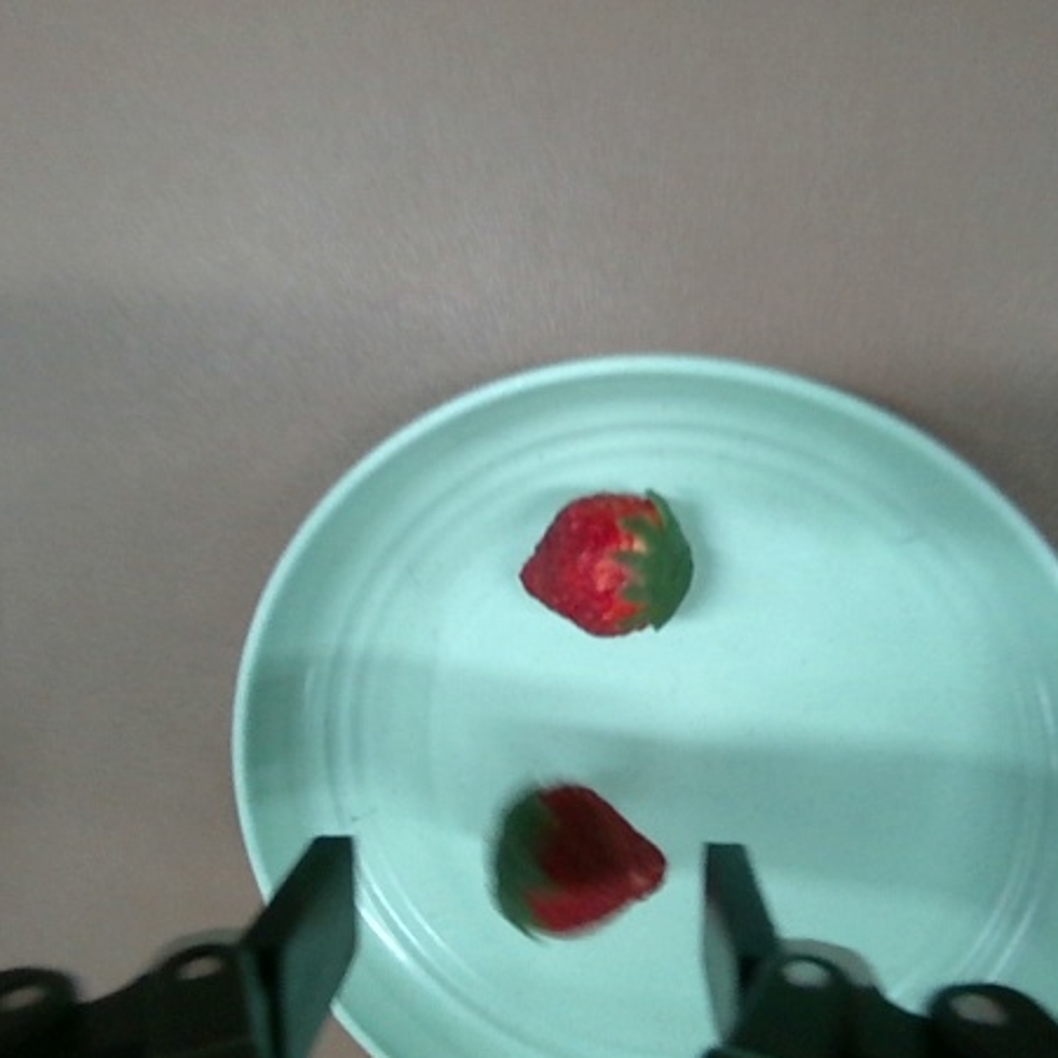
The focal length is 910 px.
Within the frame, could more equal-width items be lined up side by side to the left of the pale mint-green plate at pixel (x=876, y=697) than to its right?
Yes
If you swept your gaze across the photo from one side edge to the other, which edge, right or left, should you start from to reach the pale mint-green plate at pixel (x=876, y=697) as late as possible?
Left
